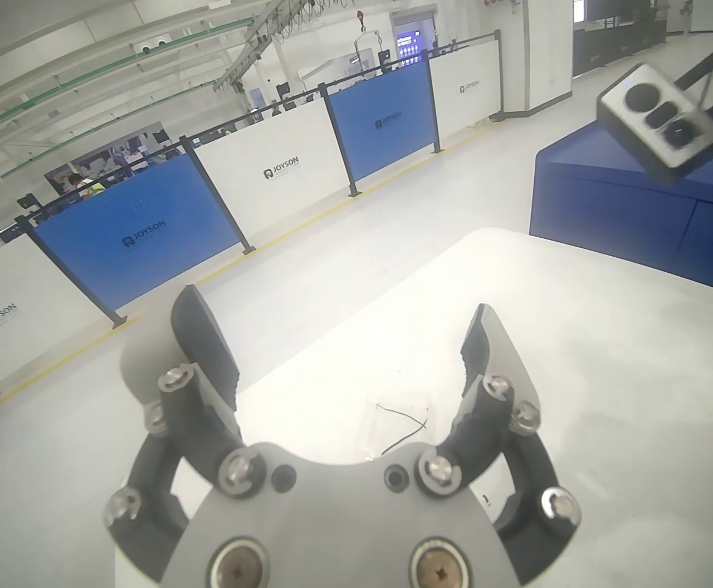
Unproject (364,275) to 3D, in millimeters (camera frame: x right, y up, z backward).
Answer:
(139, 137, -1945)

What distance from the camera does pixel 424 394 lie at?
420 mm

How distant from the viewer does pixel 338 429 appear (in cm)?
41.9

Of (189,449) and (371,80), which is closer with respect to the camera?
(189,449)

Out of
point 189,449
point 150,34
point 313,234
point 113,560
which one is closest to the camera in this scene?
point 189,449

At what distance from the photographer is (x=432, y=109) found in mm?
3328

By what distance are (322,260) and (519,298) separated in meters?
1.92

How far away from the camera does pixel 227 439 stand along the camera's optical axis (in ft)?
0.23

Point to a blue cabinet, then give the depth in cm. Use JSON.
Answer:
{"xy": [614, 212], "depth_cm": 52.3}

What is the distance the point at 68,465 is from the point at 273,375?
1866mm

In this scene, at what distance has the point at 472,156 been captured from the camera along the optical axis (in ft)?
10.17

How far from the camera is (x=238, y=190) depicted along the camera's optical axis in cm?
268.8

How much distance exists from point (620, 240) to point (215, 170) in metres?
2.91

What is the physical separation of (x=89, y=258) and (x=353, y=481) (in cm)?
319.3

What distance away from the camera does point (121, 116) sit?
3.57 meters

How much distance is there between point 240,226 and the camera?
2855 mm

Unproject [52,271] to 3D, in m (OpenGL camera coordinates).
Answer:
(-2.547, 0.202, -2.144)

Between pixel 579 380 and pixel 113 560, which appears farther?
pixel 113 560
